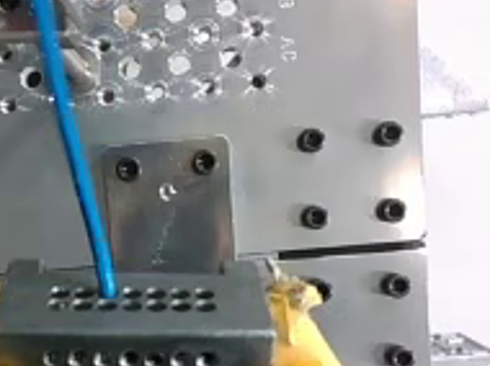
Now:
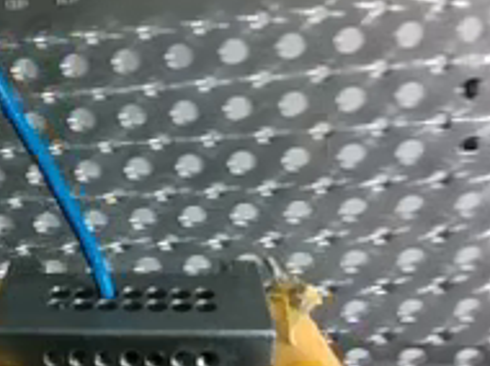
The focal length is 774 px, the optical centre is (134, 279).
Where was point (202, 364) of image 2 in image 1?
moved
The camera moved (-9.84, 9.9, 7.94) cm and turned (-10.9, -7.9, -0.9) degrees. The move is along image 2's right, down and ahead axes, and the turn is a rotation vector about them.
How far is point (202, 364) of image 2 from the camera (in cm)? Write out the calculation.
Same point in image 1: it moved, so can't triangulate
Estimated depth ≈ 11.8 cm
